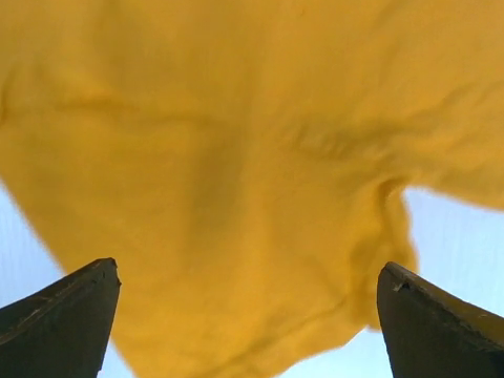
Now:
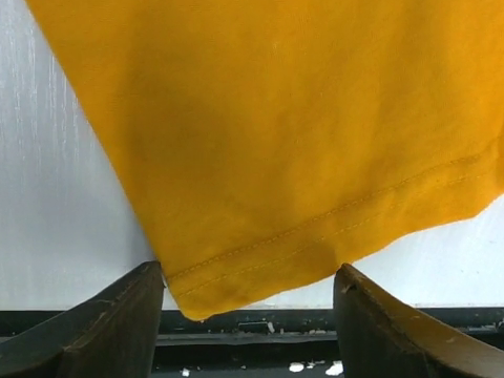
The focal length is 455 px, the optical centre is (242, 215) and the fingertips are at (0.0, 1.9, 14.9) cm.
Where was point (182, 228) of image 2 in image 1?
[158, 370]
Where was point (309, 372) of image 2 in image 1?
out of view
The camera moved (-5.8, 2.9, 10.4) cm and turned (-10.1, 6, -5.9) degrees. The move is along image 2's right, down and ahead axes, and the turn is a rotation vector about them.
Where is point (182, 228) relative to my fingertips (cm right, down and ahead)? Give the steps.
Match in image 1: (158, 370)
Lens distortion: small
With the camera's turn undone = (158, 370) rotated by (10.1, -6, 5.9) degrees = (101, 276)
Parallax in x = 101 − 182 = -81 px
Pixels from centre = 101 − 242 = -141 px
Depth = (focal length × move right − pixels from centre × move ahead) / parallax = (455 × (-5.8) − (-141) × 10.4) / (-81) = (-2639 − (-1466.4)) / (-81) = -1172.6 / (-81) = 14.5 cm
Right of the camera = (x − centre x) × depth / focal length = (182 − 242) × 14.5 / 455 = -1.9 cm
Down from the camera = (y − centre y) × depth / focal length = (228 − 215) × 14.5 / 455 = 0.4 cm
Offset = (right, down, depth) − fingertips = (-1.9, 0.4, 14.5) − (0.0, 1.9, 14.9) = (-1.9, -1.5, -0.4) cm
Between the fingers? maybe
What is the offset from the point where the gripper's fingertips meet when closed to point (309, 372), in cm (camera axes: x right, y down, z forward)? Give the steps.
Match in image 1: out of view, so can't triangulate
Estimated depth ≈ 18.4 cm
Right of the camera = (x − centre x) × depth / focal length = (309 − 242) × 18.4 / 455 = 2.7 cm
Down from the camera = (y − centre y) × depth / focal length = (372 − 215) × 18.4 / 455 = 6.3 cm
Offset = (right, down, depth) − fingertips = (2.7, 6.3, 18.4) − (0.0, 1.9, 14.9) = (2.7, 4.4, 3.5) cm
Between the fingers? no
